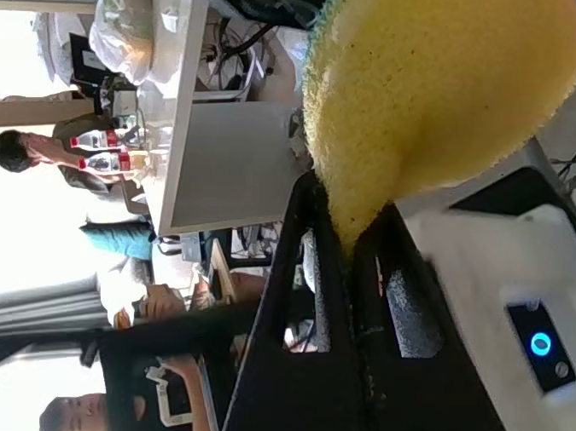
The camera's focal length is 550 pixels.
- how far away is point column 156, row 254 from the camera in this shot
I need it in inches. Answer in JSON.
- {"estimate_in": 137.4}
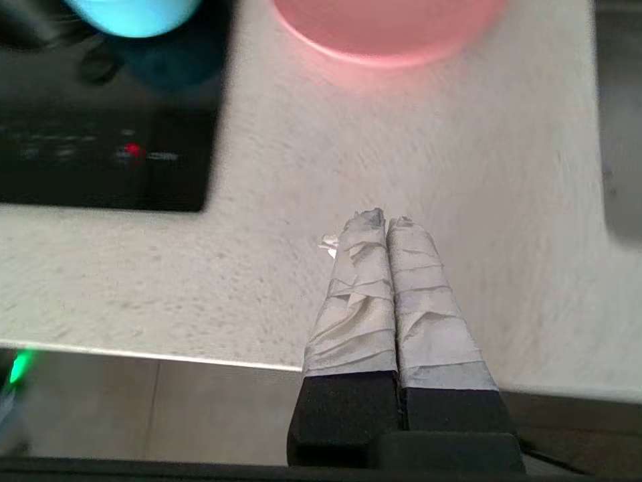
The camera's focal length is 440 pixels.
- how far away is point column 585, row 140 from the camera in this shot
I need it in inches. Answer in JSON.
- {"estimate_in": 12.9}
